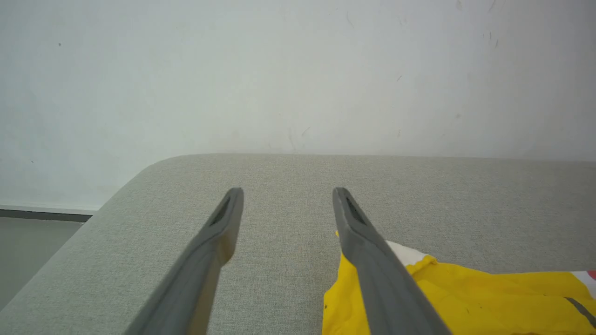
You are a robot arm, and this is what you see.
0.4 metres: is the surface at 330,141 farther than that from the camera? Yes
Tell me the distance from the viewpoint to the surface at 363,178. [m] 0.359 metres
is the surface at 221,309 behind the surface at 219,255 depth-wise Yes
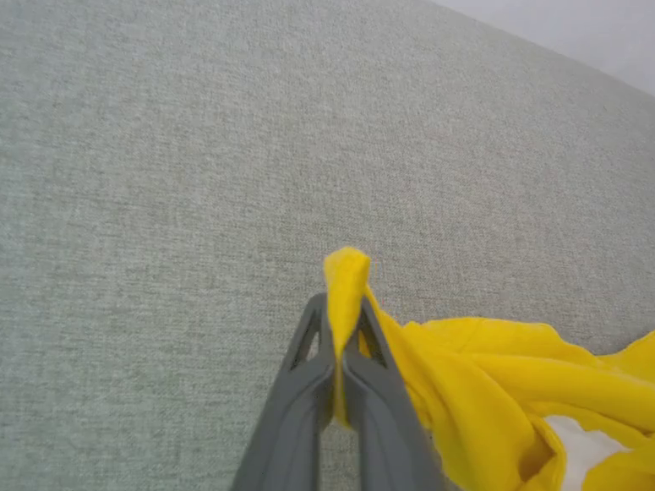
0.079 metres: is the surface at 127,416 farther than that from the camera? Yes
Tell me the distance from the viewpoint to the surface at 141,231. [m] 0.148 metres
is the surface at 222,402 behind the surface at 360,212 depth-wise No
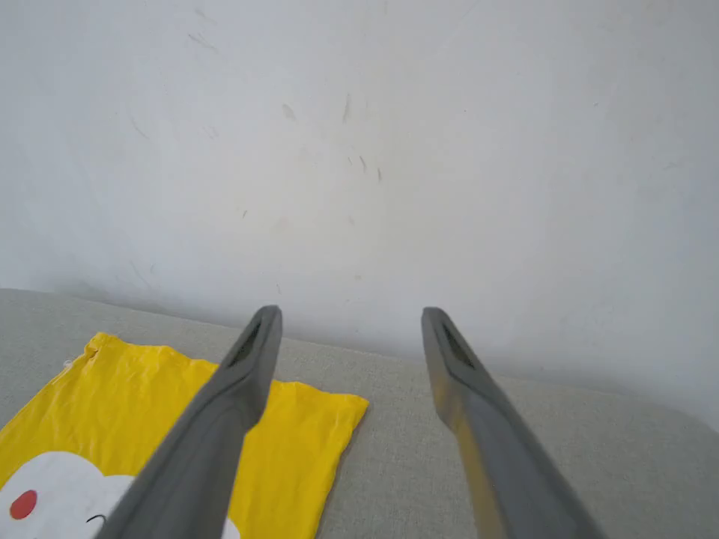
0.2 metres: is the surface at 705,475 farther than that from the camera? Yes
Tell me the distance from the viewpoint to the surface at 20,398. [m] 0.390 metres
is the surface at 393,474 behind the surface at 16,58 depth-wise No
